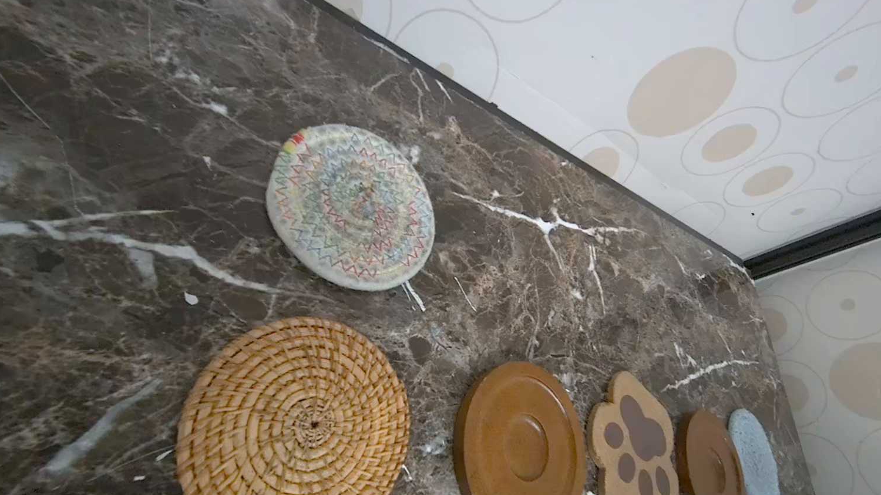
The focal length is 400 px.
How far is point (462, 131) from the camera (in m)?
0.338
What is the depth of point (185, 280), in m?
0.188
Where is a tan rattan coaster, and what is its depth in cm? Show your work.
Position in the image: (296, 420)
Edge pixels: (188, 397), (399, 471)
Size in the image = sqrt((399 - 188)**2 + (471 - 397)**2) = 224 px
Physical size ~ 10.4 cm
Depth = focal length * physical size / size in the image = 400 * 10.4 / 224 = 18.6 cm
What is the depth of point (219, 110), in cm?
22.1
